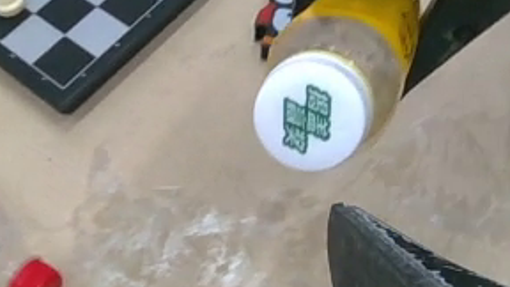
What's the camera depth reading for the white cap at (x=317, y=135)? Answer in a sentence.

The distance from the camera to the white cap at (x=317, y=135) is 17.8 cm.

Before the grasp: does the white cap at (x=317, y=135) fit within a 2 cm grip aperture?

no

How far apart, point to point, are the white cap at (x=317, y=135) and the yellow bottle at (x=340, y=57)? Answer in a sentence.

The distance of the white cap at (x=317, y=135) from the yellow bottle at (x=340, y=57) is about 2.3 cm.

